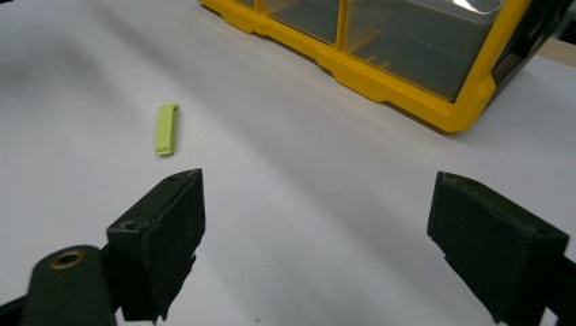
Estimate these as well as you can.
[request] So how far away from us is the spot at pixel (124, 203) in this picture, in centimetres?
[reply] The spot at pixel (124, 203) is at a depth of 21.9 cm.
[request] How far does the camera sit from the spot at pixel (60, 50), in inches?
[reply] In this image, the depth of the spot at pixel (60, 50) is roughly 14.5 in.
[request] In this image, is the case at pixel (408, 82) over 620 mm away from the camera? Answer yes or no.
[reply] No.
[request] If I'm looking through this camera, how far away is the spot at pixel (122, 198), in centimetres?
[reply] The spot at pixel (122, 198) has a depth from the camera of 22.2 cm.
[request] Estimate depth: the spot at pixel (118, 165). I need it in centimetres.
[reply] Looking through the camera, the spot at pixel (118, 165) is about 24.3 cm away.
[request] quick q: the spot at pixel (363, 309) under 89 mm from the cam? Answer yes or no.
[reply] No.
